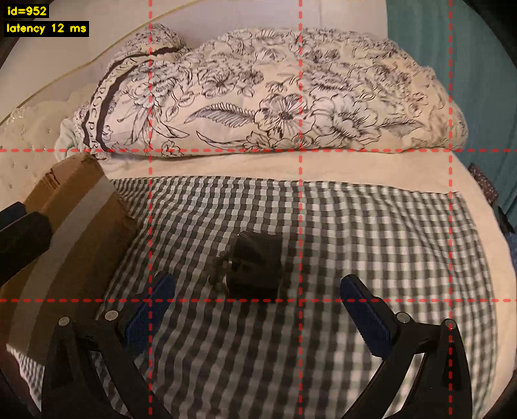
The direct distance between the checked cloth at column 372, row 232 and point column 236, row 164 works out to 25.6 cm.
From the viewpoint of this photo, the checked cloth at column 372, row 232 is 21.0 cm away.
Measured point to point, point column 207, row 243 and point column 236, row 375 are 15.9 cm apart.
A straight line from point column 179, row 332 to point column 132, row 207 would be 25.4 cm long.
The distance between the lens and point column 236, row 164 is 35.6 cm.
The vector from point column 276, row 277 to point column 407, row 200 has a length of 21.9 cm.
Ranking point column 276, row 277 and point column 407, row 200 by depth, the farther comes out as point column 407, row 200.
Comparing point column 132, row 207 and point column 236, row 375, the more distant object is point column 132, row 207.
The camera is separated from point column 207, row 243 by 24.5 cm.
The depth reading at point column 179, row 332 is 17.1 cm.
